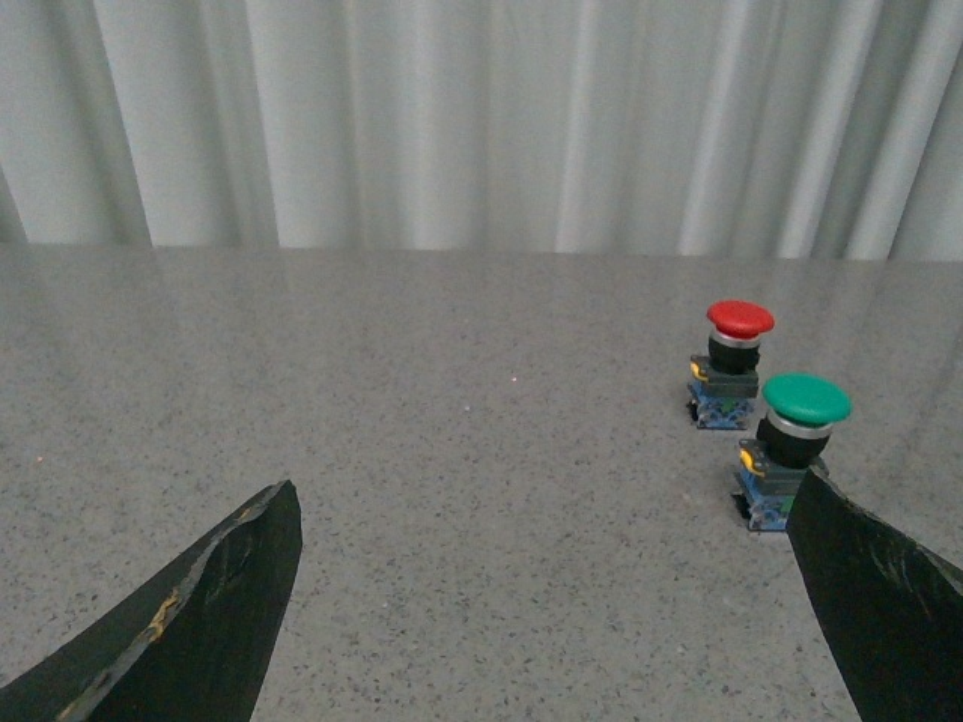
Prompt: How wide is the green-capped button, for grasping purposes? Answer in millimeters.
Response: The physical width of the green-capped button comes out to 35 mm.

